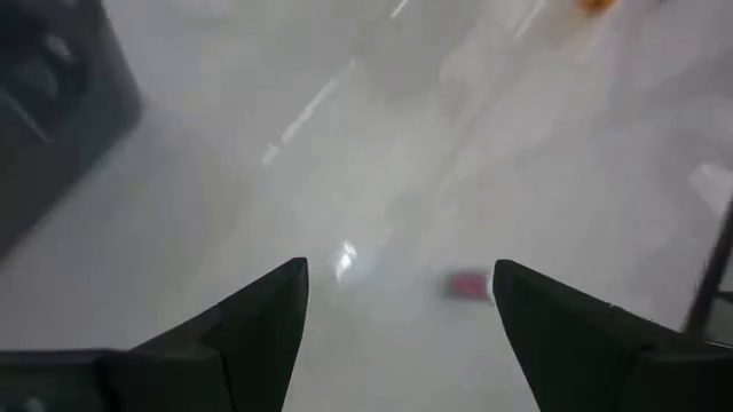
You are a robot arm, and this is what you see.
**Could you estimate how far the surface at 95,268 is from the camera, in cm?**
20.5 cm.

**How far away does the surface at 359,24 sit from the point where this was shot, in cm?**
27.3 cm.

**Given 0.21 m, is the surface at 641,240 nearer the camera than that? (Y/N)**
N.

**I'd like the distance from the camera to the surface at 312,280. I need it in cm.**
23.5 cm.

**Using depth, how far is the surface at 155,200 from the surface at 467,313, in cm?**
21.5 cm.

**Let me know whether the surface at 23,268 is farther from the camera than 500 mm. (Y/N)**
N.

